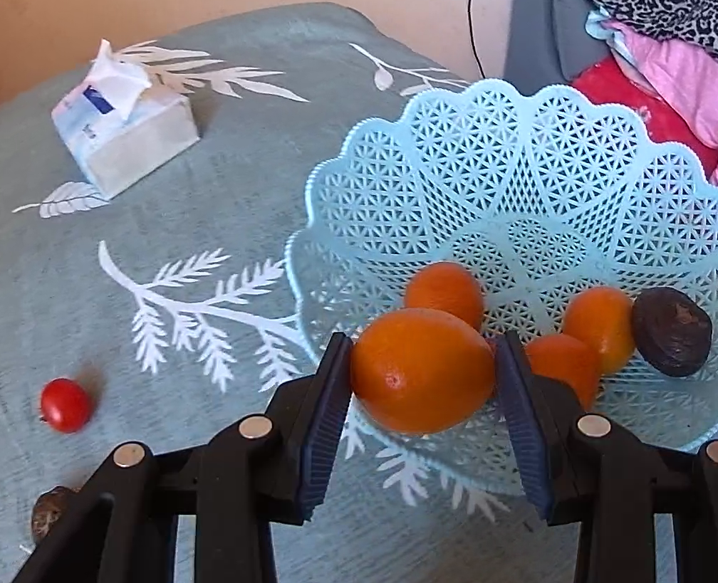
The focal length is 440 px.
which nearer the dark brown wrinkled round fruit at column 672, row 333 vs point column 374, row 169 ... dark brown wrinkled round fruit at column 672, row 333
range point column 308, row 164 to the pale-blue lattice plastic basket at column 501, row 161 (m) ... 0.129
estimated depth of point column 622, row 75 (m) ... 1.040
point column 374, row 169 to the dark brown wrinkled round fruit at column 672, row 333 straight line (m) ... 0.165
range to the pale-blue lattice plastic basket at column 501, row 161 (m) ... 0.239
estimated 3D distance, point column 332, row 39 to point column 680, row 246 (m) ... 0.384
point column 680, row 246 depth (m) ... 0.184
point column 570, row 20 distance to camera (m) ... 1.059
